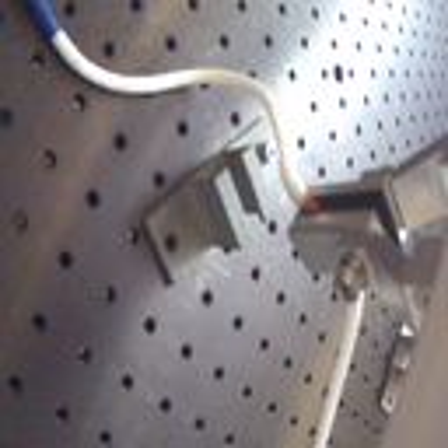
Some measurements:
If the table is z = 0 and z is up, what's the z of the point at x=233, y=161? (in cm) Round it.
2 cm

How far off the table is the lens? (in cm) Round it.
17 cm

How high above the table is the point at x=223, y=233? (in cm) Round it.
2 cm

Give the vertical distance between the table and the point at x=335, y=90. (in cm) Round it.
0 cm

